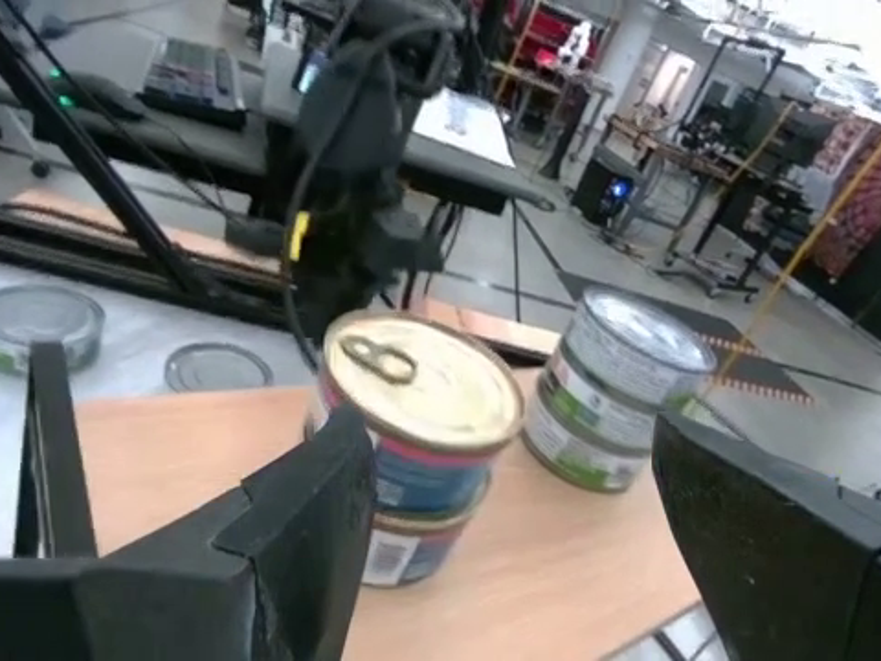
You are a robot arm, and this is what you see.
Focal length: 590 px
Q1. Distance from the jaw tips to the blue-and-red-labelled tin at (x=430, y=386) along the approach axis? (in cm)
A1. Around 11.5cm.

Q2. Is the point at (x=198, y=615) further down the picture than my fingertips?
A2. Yes.

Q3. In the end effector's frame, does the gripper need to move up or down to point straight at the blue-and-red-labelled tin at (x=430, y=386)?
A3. Down.

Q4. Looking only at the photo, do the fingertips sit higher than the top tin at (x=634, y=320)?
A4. No.

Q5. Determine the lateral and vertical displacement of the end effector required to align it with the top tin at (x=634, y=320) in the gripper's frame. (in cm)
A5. 8.5cm right, 6.0cm down.

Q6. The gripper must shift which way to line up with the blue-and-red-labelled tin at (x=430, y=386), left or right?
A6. Left.

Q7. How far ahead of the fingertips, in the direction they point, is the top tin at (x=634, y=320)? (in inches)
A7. Around 9.3in.

